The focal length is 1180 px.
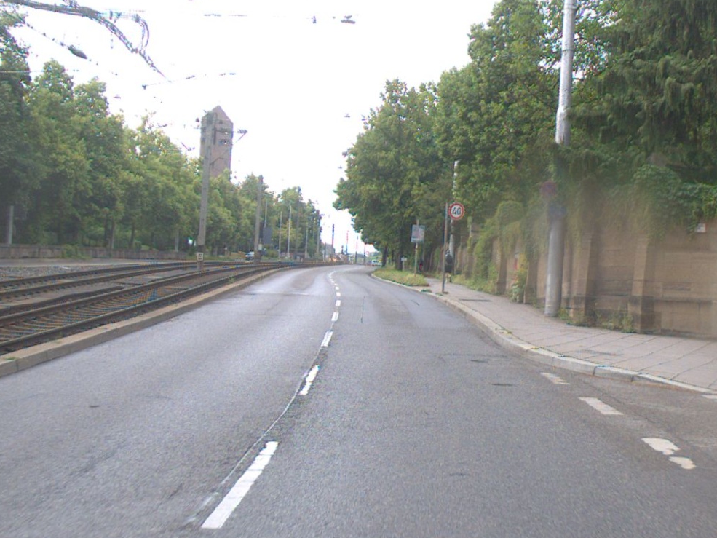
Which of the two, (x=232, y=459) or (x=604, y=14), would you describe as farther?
(x=604, y=14)

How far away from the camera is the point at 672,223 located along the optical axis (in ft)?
75.7

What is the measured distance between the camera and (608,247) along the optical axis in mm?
24804

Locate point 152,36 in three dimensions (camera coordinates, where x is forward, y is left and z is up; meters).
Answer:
(28.50, 4.86, 5.28)

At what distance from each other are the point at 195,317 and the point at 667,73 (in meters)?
10.7

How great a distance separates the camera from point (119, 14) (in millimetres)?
25257

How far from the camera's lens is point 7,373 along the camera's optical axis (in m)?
13.7

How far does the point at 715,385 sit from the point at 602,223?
35.4 ft

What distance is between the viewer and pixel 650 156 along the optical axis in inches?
994

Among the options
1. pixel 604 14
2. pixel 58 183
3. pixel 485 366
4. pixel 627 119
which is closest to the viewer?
pixel 485 366

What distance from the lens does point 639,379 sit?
1507 cm

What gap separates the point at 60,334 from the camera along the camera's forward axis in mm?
19464

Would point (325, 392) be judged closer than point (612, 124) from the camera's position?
Yes

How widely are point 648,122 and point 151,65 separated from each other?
1294 centimetres

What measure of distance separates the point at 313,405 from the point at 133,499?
14.7 ft

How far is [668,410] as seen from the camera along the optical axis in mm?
12007

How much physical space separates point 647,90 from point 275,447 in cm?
1722

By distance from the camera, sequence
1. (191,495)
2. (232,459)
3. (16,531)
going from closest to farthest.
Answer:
(16,531)
(191,495)
(232,459)

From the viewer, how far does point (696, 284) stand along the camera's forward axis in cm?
2287

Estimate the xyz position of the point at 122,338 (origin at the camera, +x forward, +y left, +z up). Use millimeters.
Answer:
(18741, 3623, -1018)

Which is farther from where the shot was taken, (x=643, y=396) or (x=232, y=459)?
(x=643, y=396)

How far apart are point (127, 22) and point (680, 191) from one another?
13.6 meters

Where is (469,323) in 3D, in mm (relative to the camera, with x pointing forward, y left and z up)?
(25805, -2450, -1146)
